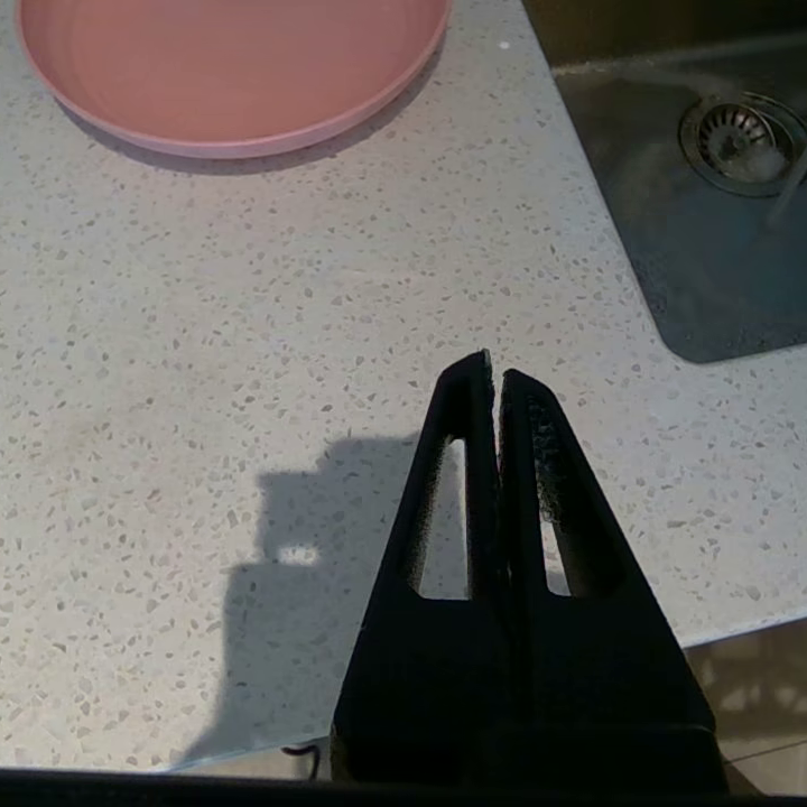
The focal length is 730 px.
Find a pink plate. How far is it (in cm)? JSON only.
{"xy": [232, 62], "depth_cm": 35.3}
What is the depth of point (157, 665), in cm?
24.7
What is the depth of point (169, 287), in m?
0.309
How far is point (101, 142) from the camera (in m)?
0.339
